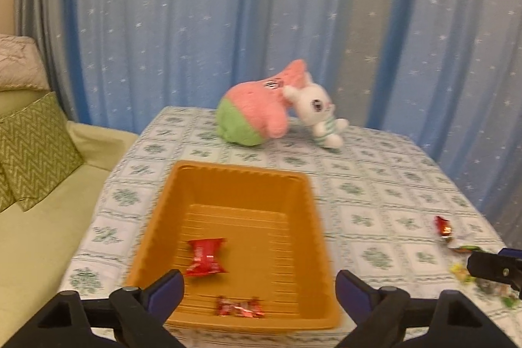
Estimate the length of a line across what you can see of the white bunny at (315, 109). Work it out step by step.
Physical size ≈ 16.5 cm
Edges: (300, 88), (342, 145)
Apparent size = √((342 − 300)² + (145 − 88)²) = 71 px
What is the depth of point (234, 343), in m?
0.29
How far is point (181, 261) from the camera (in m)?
0.36
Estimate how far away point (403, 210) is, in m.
0.52
